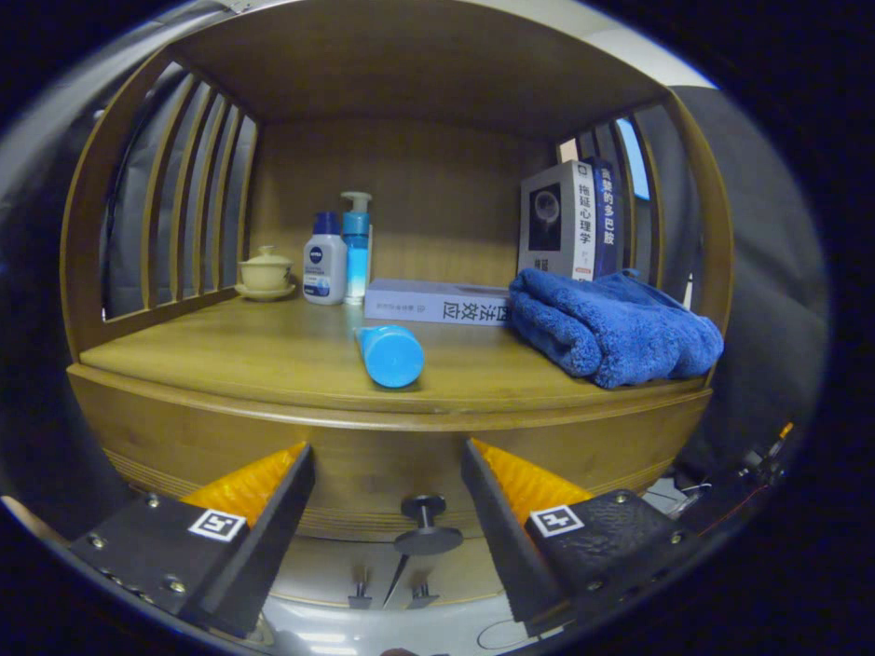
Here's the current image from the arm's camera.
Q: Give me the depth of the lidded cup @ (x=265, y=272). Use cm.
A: 37.8 cm
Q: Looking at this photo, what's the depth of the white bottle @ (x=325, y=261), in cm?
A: 37.2 cm
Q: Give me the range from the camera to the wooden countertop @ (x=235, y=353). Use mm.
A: 197 mm
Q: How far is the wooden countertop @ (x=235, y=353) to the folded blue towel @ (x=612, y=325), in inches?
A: 10.0 in
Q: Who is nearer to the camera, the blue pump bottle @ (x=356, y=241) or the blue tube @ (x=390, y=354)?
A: the blue tube
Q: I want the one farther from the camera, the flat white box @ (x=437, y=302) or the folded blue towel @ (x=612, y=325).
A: the flat white box
